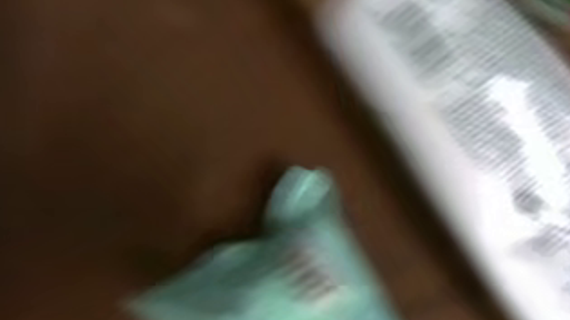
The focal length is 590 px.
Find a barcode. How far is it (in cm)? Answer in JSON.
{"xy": [408, 24], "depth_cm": 18.0}
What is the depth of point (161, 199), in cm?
23.1
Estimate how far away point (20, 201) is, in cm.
24.0
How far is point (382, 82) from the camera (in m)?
0.18
